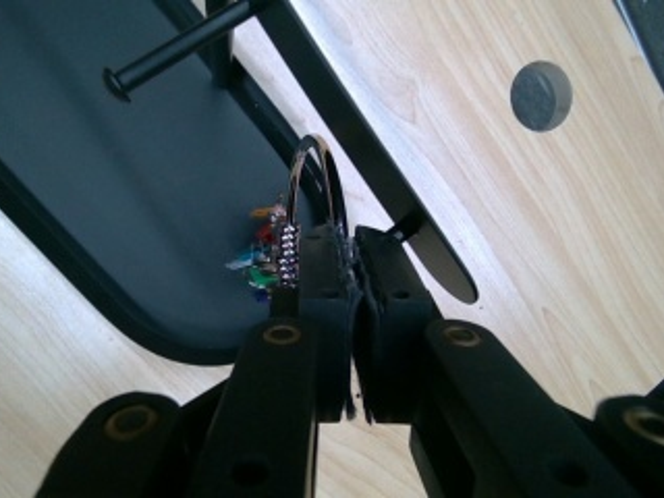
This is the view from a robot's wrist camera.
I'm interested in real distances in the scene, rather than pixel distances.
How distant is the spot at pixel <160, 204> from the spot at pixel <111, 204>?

30 millimeters.

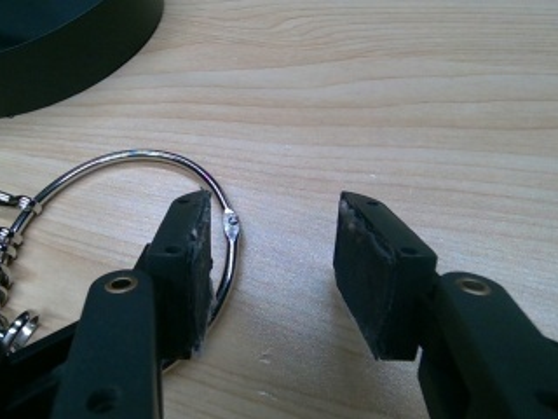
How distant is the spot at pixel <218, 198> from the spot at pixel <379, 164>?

60 millimeters.

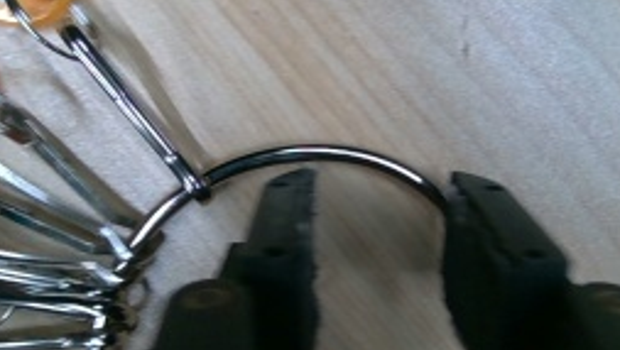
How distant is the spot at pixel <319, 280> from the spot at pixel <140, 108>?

49 millimeters.

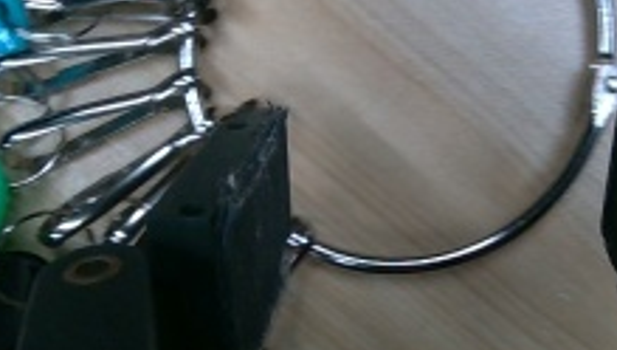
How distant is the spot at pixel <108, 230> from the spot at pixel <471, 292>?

72 millimeters.

